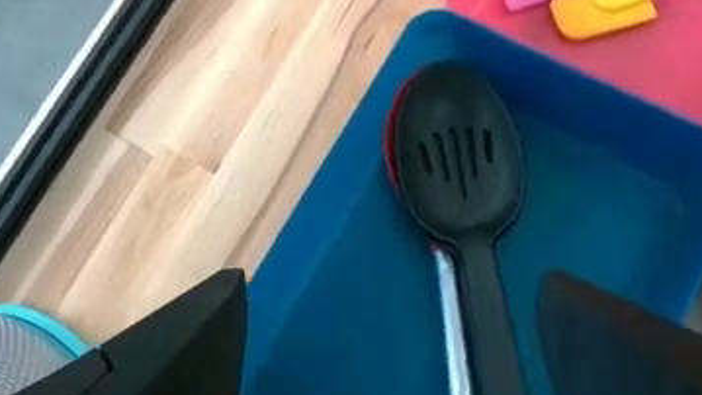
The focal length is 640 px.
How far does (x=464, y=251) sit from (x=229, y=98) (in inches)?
7.36

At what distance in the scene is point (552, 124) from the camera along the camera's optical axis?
1.240 feet

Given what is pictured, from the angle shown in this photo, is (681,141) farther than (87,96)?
No

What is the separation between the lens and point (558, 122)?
14.76 inches

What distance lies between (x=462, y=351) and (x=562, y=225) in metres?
0.10

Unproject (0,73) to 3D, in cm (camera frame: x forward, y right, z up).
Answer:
(144.5, -81.9, 29.0)

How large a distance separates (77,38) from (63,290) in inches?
47.61

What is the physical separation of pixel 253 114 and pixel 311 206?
3.78 inches

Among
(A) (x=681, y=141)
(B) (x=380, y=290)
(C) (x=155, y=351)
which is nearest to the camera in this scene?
(C) (x=155, y=351)

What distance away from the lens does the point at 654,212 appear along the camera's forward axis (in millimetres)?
364

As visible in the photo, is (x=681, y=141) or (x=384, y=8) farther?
(x=384, y=8)

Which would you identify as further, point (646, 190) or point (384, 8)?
point (384, 8)

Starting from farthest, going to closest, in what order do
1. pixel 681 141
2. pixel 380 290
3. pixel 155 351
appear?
pixel 380 290 > pixel 681 141 > pixel 155 351

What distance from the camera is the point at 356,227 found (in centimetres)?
38.1

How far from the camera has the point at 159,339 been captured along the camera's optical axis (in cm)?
7.7

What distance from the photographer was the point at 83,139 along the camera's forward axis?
16.60 inches

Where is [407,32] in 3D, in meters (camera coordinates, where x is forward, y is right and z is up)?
(0.344, 0.031, 0.090)

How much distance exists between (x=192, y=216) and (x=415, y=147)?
0.486ft

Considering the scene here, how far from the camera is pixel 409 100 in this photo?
1.190ft

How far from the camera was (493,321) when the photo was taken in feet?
1.01

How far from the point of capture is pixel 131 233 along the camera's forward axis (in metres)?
0.40

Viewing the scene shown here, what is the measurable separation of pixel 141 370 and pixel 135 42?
40.0 cm

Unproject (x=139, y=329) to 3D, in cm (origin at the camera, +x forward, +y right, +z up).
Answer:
(8.1, -2.7, -1.7)
